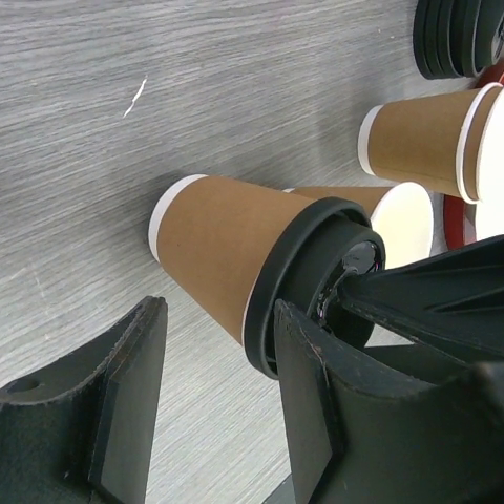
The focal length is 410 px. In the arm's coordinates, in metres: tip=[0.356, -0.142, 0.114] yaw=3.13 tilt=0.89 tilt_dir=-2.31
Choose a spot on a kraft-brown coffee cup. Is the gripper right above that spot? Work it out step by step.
Kraft-brown coffee cup: pixel (217, 236)
Where the gripper would land: (101, 251)
Offset right in the picture ≈ 0.028 m
Offset up in the picture ≈ 0.015 m
Picture right, in the arm's axes = (cos(yaw), sin(yaw)) = (cos(3.13), sin(3.13)) = (-1.000, 0.012)
Picture up, in the arm's axes = (-sin(yaw), cos(yaw)) = (-0.012, -1.000)
Move = offset right × picture right + offset up × picture up = 0.028 × (-1.000, 0.012) + 0.015 × (-0.012, -1.000) = (-0.028, -0.015) m
Target = tip + move = (0.356, -0.142) + (-0.028, -0.015) = (0.328, -0.157) m
Length of the move = √((-0.028)² + (-0.015)²) = 0.032 m
Lined up (within 0.02 m)? 0.032 ≥ 0.02, so no
